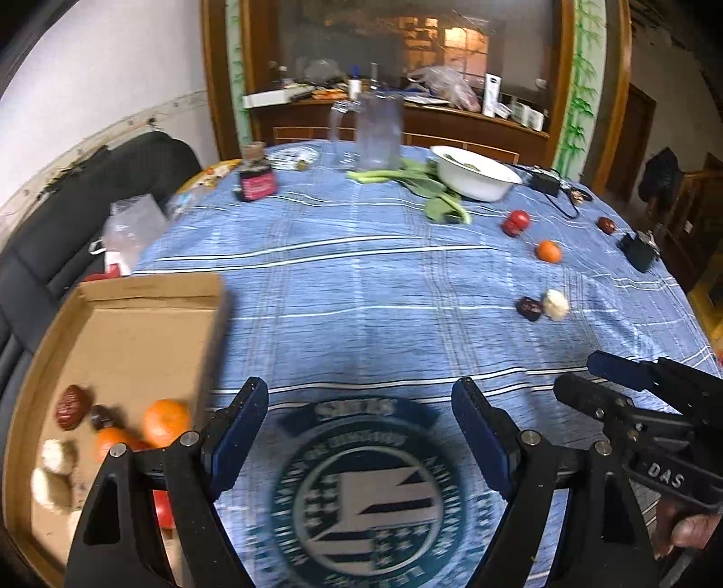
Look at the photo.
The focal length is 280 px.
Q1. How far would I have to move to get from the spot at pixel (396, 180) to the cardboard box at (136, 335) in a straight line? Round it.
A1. 0.42m

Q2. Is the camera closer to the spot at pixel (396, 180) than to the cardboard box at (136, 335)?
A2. No

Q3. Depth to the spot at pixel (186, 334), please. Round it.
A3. 0.21m

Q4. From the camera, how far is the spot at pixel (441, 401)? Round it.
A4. 0.18m

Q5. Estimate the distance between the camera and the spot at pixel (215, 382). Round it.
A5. 0.18m

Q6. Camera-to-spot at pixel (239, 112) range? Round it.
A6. 1.08m

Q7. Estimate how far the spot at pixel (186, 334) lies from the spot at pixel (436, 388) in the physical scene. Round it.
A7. 0.21m

